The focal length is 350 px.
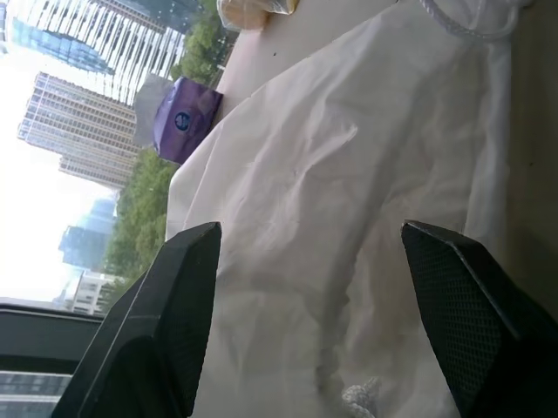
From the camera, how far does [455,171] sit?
11.4cm

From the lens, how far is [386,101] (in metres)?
0.13

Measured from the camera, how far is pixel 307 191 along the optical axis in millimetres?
127

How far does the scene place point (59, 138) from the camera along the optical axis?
866 millimetres

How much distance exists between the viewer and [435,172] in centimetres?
11.8

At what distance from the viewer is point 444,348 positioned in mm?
78

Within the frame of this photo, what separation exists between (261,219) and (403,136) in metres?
0.06

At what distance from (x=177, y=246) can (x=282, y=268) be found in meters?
0.05

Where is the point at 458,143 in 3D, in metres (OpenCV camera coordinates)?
(0.062, -0.023, 0.118)

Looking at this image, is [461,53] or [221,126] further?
[221,126]

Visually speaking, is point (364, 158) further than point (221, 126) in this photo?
No

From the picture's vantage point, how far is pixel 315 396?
0.10m

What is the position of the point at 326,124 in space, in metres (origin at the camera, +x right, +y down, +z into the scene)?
(0.019, -0.035, 0.141)

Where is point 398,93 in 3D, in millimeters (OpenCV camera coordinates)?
(46, -46, 133)

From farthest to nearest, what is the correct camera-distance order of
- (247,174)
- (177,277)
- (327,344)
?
(247,174)
(327,344)
(177,277)

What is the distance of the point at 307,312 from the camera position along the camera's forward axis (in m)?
0.11

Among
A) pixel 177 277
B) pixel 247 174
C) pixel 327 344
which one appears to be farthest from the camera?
pixel 247 174

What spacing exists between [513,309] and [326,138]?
94 millimetres

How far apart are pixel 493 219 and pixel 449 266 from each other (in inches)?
1.43

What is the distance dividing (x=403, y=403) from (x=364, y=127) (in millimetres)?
93

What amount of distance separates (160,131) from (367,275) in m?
0.36

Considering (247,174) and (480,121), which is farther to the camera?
(247,174)

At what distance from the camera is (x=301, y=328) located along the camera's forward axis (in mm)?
110
